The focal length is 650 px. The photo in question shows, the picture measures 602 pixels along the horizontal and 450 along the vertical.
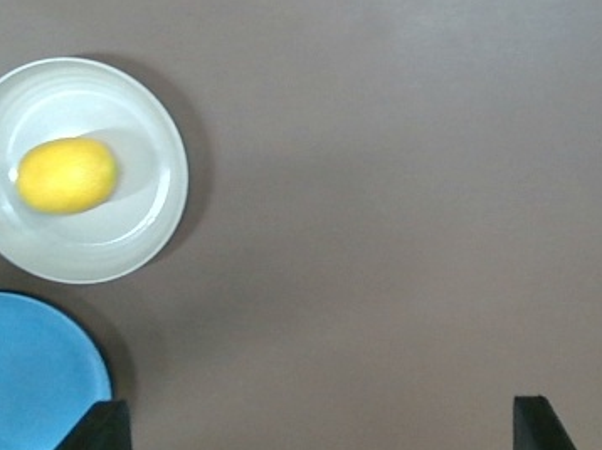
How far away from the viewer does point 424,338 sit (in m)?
0.600

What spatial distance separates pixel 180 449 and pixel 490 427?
0.294 metres

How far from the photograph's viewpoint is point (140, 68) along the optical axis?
0.575 meters

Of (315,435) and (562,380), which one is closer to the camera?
(562,380)

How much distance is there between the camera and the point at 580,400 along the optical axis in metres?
0.596

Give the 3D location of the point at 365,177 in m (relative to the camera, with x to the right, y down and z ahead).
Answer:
(0.058, -0.043, 0.573)

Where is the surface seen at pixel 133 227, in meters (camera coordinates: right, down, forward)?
(-0.145, 0.001, 0.589)

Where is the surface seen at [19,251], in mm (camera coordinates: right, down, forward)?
(-246, 21, 601)

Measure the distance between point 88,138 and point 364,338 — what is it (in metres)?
0.304

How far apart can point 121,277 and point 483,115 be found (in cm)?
35.8

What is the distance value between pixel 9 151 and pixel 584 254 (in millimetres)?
520

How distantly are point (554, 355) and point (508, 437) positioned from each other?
91 mm

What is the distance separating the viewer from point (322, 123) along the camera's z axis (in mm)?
567

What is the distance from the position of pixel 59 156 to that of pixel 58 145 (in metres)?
0.014

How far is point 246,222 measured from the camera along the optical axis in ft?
1.950

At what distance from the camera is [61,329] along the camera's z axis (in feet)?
1.989

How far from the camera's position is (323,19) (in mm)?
547

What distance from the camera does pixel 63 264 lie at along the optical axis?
23.53 inches

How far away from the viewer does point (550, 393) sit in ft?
1.962

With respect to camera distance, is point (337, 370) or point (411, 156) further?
point (337, 370)

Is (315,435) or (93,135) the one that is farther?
(315,435)
